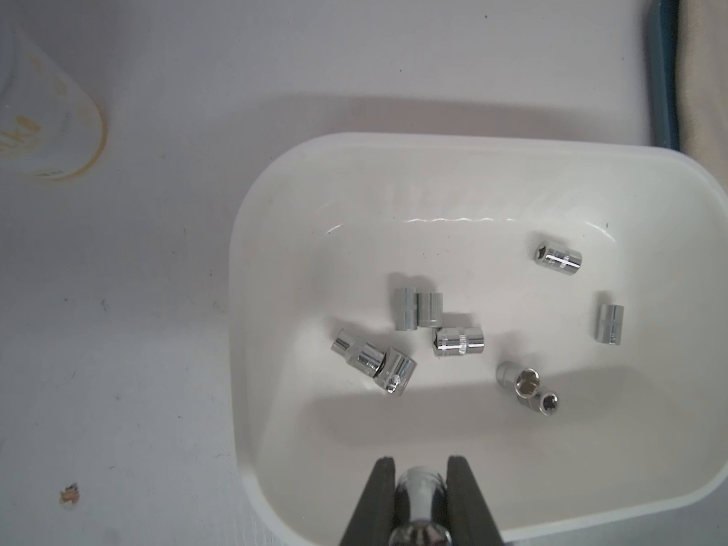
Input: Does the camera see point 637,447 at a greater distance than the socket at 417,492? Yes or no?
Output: Yes
